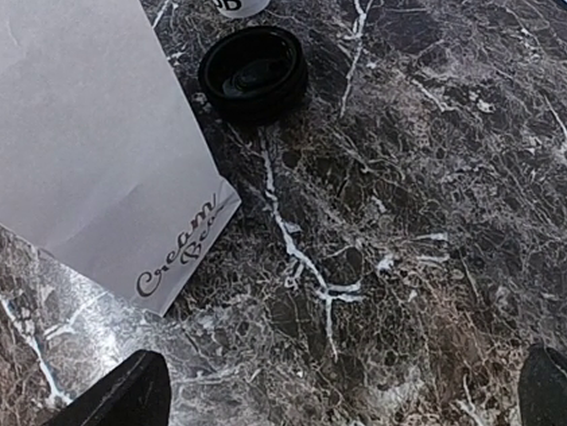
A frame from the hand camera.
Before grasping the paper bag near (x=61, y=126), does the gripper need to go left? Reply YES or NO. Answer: YES.
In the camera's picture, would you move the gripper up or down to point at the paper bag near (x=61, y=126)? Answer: Up.
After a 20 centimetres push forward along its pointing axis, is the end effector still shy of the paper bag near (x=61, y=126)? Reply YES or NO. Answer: NO.
